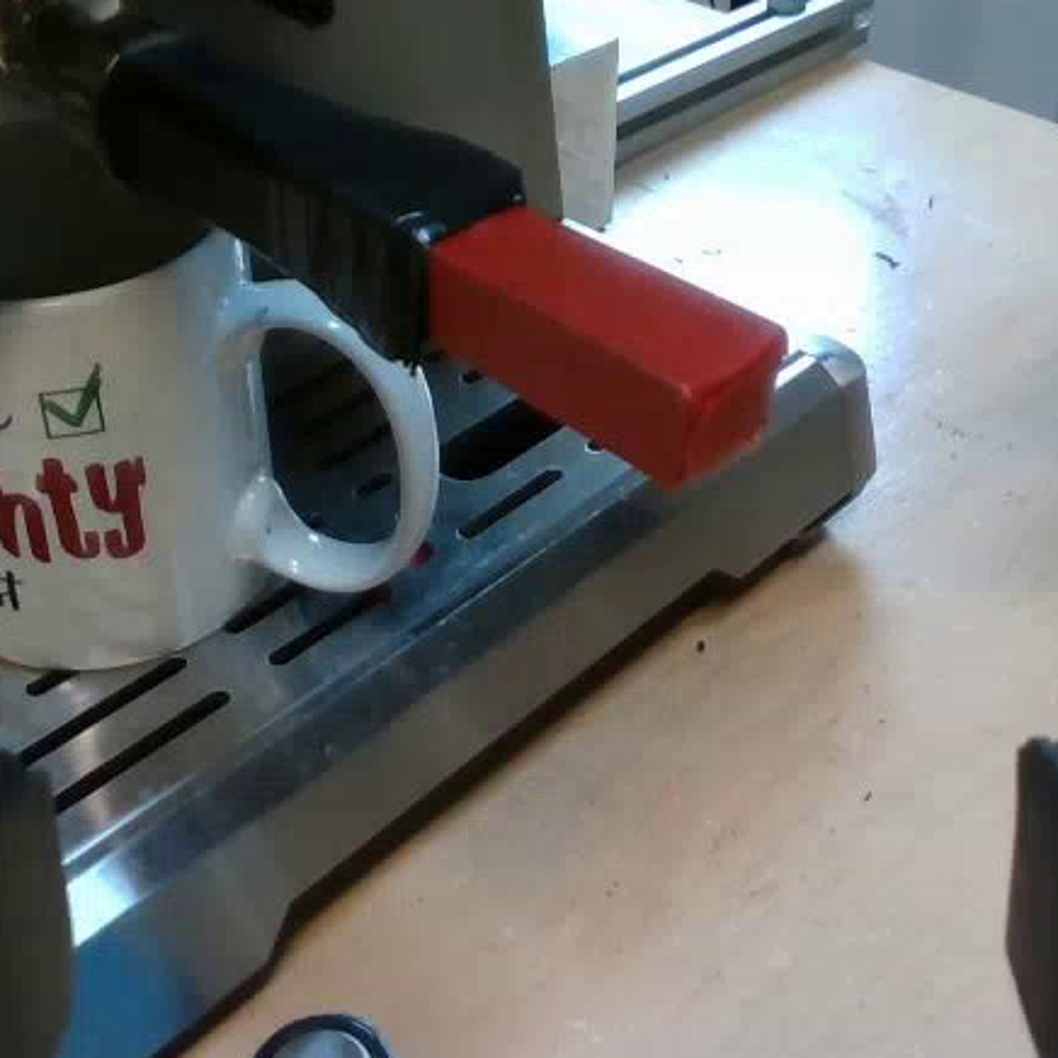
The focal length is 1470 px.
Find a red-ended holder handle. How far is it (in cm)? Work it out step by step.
Position in the image: (646, 362)
Edges: (431, 270), (763, 424)
Apparent size = √((763 - 431)² + (424 - 270)²) = 366 px
Actual size ≈ 4.8 cm
Depth = focal length · actual size / apparent size = 1470 · 4.8 / 366 = 19.3 cm
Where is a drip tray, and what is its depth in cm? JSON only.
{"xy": [226, 770], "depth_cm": 30.8}
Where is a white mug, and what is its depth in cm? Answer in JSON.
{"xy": [59, 333], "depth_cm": 27.3}
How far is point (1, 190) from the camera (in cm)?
31.7
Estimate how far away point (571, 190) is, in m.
0.568
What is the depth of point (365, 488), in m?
0.378
